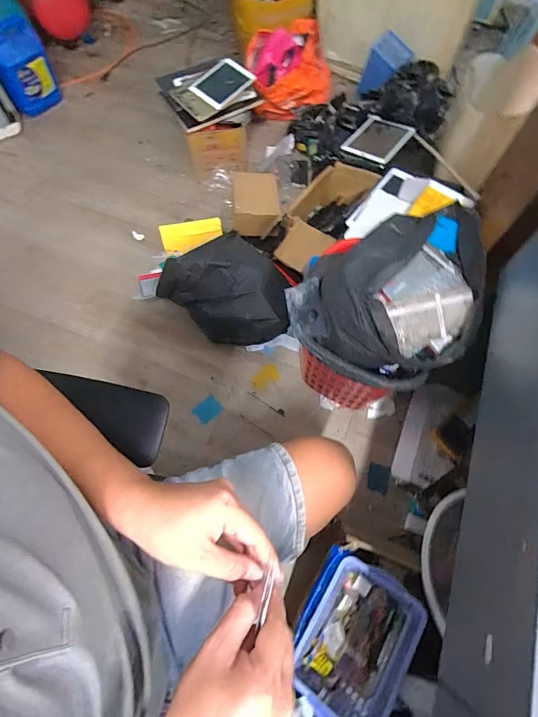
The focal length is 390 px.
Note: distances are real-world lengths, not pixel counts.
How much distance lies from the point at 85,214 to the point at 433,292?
1.226 m

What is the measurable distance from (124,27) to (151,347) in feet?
5.676

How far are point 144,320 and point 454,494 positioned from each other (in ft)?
3.163

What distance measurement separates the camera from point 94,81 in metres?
1.608

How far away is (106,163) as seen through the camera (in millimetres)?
1445

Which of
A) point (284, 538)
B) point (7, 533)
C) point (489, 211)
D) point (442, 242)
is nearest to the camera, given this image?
point (7, 533)

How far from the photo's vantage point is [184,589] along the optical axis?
1.635 ft

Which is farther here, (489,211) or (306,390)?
(306,390)

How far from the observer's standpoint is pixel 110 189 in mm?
1401

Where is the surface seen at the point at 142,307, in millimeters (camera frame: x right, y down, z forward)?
(-400, -165, 1224)

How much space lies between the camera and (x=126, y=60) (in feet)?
6.142

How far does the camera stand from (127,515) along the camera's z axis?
0.359 m

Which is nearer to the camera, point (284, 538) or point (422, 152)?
point (284, 538)

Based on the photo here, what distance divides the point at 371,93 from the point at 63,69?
1404 mm

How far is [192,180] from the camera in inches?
56.42

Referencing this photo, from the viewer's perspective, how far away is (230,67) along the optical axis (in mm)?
1270

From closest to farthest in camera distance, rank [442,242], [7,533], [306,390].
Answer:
[7,533] → [442,242] → [306,390]

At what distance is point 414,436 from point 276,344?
0.461m

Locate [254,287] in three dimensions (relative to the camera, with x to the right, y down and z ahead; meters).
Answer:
(-0.037, -0.193, 1.032)

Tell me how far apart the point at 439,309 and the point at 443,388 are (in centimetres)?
41.6

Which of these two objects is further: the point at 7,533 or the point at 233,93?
the point at 233,93

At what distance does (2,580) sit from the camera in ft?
0.759

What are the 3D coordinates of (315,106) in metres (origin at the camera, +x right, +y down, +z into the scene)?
(0.186, -1.002, 1.495)
